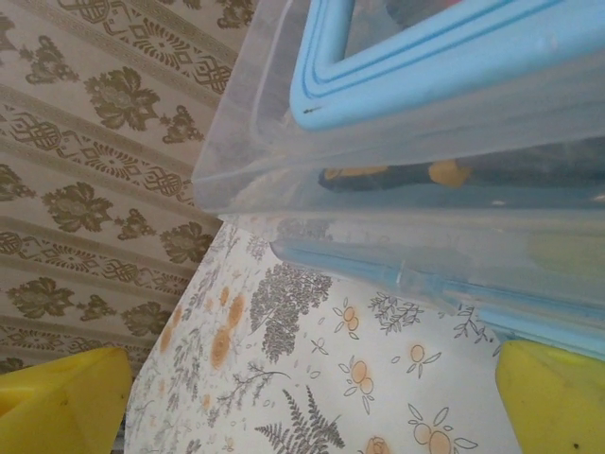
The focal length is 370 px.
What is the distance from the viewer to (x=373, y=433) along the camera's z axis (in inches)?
7.72

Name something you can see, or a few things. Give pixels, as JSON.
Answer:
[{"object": "case", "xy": [424, 114]}]

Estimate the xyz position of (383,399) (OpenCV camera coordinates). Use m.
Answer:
(0.042, 0.093, 0.199)

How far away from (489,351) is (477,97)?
0.135m

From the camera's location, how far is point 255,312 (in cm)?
33.8

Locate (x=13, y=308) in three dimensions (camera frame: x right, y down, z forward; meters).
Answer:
(-0.368, 0.102, 0.459)

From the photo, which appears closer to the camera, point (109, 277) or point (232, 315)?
point (232, 315)

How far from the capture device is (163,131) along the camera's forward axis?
1.371ft

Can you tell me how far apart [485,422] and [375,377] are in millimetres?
64

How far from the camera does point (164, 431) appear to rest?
41.7cm

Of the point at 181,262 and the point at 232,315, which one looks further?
the point at 181,262

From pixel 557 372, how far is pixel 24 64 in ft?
1.491

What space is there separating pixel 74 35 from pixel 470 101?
40.7cm

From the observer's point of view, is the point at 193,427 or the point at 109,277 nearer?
the point at 193,427

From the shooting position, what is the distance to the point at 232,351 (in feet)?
1.147

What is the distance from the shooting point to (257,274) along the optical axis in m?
0.359

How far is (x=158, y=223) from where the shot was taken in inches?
18.58

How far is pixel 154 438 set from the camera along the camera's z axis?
433mm
